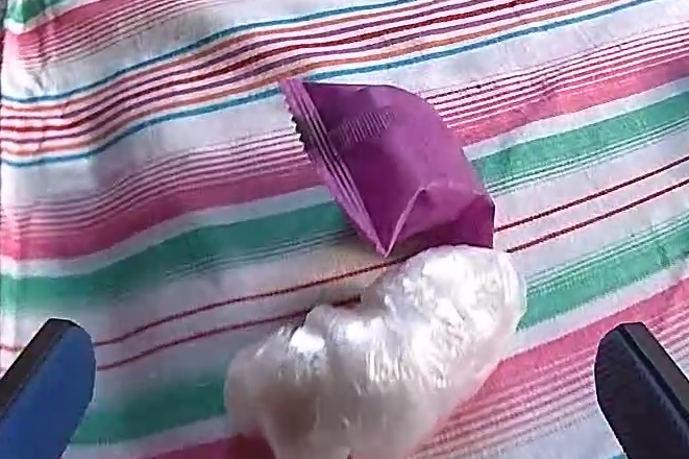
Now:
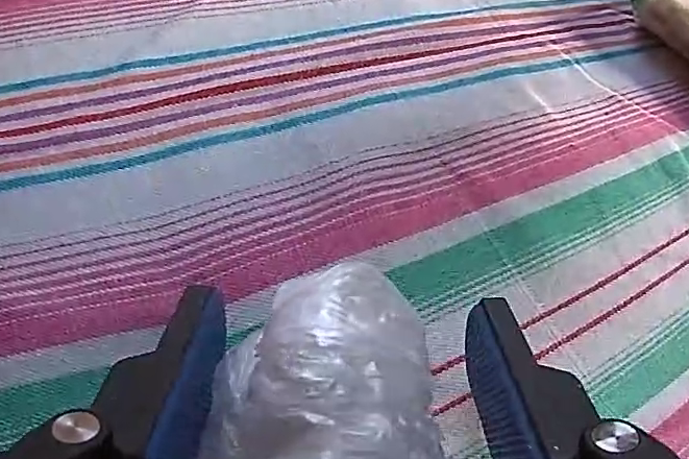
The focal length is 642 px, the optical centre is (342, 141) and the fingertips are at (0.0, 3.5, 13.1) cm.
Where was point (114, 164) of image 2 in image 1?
out of view
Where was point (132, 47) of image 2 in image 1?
[595, 441]
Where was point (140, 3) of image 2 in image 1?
[587, 374]
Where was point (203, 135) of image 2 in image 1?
out of view
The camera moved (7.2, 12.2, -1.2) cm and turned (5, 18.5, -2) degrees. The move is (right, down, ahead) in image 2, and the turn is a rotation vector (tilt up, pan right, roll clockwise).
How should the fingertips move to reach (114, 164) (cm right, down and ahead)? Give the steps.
In image 1: out of view, so can't triangulate
Estimated depth ~ 14.1 cm
Right of the camera ~ -5.3 cm
Down from the camera ~ 0.5 cm
From the fingertips = (right, down, depth) - fingertips = (-5.3, 0.5, 14.1) - (0.0, 3.5, 13.1) = (-5.3, -3.0, 1.0) cm
Would closing now pinch that exact spot? no
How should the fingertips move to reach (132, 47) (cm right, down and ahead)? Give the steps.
In image 1: (595, 441)
Lens distortion: too large to triangulate
Estimated depth ~ 16.7 cm
Right of the camera ~ -5.7 cm
Down from the camera ~ -2.6 cm
From the fingertips = (right, down, depth) - fingertips = (-5.7, -2.6, 16.7) - (0.0, 3.5, 13.1) = (-5.7, -6.1, 3.6) cm
Would closing now pinch that exact spot? no
